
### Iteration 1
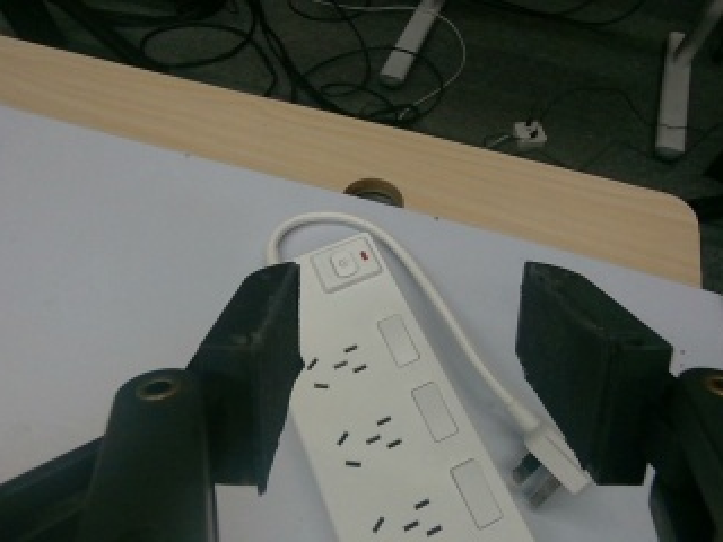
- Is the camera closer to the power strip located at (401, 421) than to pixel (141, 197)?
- yep
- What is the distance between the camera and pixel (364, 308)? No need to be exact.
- approximately 0.29 metres
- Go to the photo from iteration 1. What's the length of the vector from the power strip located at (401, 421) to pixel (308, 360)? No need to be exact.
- approximately 0.06 metres

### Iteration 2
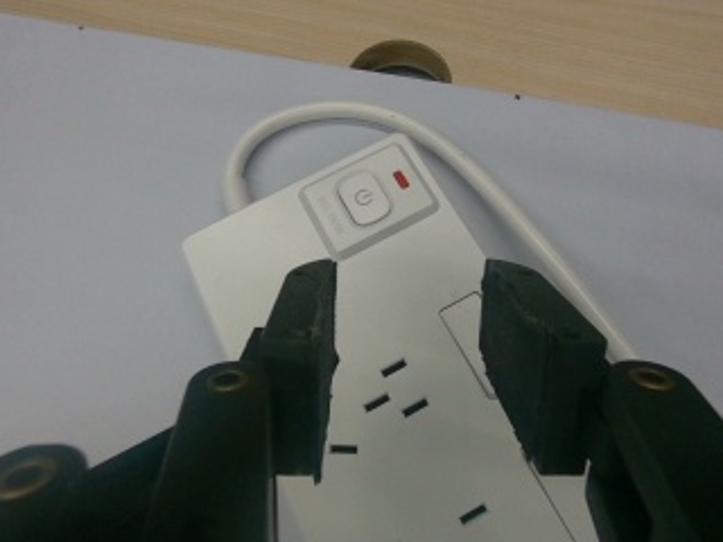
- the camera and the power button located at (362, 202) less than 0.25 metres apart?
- yep
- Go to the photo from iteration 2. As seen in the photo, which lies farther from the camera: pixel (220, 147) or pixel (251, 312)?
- pixel (220, 147)
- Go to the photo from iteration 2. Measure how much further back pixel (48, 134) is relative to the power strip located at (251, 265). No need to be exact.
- approximately 0.05 metres

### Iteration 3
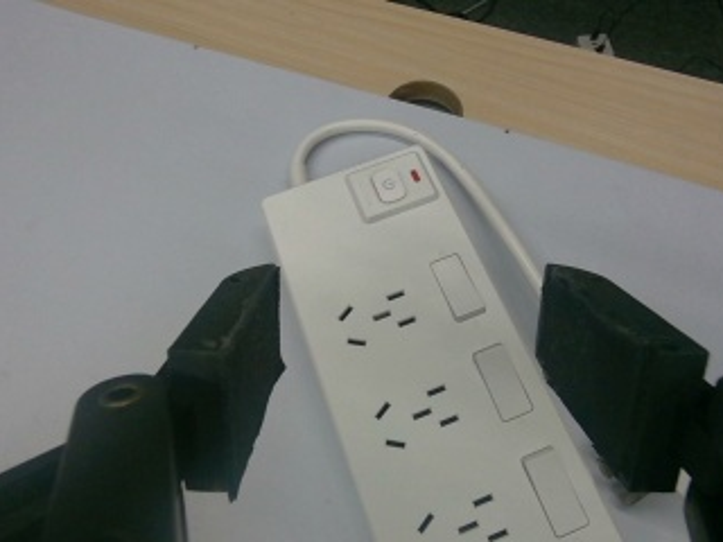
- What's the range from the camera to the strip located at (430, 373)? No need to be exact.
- approximately 0.20 metres

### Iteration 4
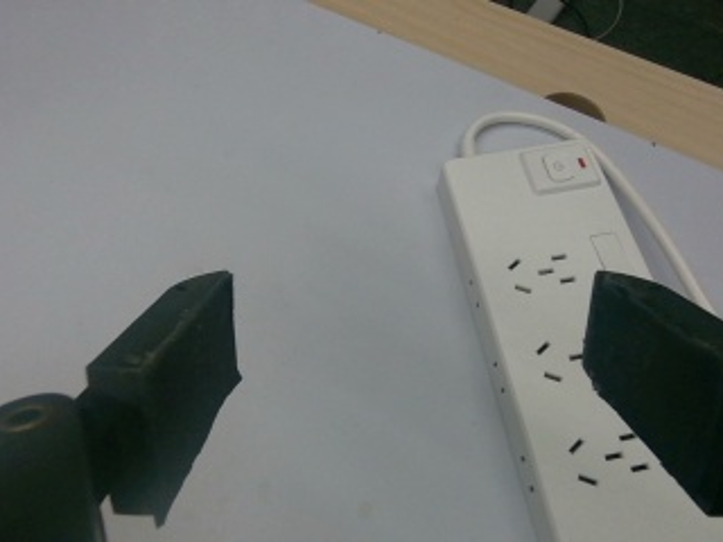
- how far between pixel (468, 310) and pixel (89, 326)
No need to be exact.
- approximately 0.20 metres
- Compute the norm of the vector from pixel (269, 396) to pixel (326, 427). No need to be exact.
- approximately 0.03 metres
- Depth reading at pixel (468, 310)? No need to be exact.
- approximately 0.26 metres
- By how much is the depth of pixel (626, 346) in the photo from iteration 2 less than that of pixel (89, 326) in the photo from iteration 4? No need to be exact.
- 0.13 metres
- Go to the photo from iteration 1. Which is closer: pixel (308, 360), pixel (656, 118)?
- pixel (308, 360)
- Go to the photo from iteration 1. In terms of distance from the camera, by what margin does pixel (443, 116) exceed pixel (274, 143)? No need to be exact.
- approximately 0.82 metres
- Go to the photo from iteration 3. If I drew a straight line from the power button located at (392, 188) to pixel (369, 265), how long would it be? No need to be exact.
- approximately 0.04 metres
